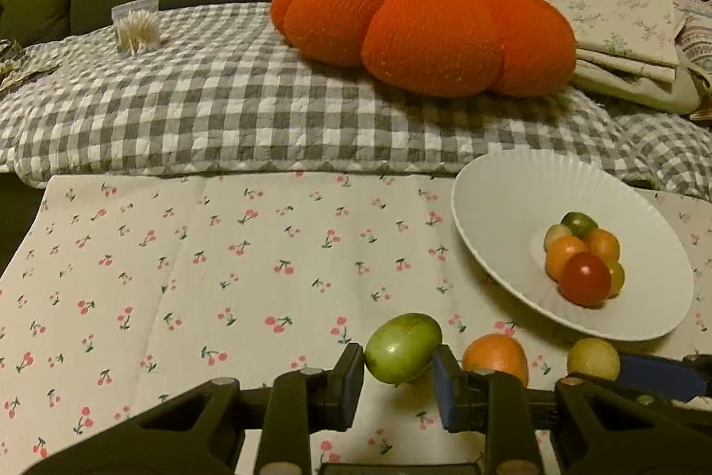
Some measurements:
[request] Which statement about distance from the camera is true: the red tomato near 586,277 is nearer or the green tomato near 399,350 is nearer?
[reply] the green tomato is nearer
[request] If the red tomato near 586,277 and the green tomato near 399,350 were swept rightward together in the camera's view, which of the red tomato near 586,277 or the green tomato near 399,350 would be at the back, liable to be bumped from behind?
[reply] the green tomato
[request] If a grasp were aimed at the exact centre of this view, on which side of the red tomato near 586,277 would the gripper close, right or left?
[reply] left
[request] Would the red tomato near 586,277 need a longer hook than the green tomato near 399,350 to pull it in to the camera?
[reply] yes
